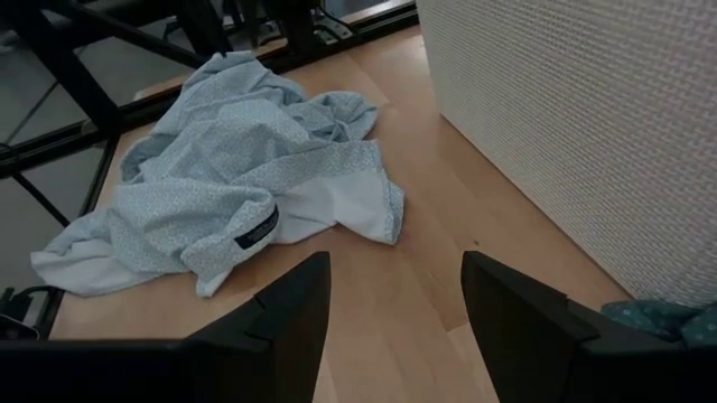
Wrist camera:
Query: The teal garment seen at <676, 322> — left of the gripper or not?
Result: no
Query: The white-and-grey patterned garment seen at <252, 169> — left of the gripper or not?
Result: yes
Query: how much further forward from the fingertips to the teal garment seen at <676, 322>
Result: roughly 7.6 centimetres
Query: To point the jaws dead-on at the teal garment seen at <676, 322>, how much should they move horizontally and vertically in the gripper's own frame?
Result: right 17.2 centimetres; down 8.3 centimetres
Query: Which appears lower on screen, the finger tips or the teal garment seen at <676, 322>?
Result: the teal garment seen at <676, 322>
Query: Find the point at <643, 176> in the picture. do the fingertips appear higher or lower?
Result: lower
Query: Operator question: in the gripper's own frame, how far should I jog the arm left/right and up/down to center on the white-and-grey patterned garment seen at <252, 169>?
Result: left 12.3 centimetres; down 4.2 centimetres
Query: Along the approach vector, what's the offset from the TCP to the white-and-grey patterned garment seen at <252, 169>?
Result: roughly 26.3 centimetres
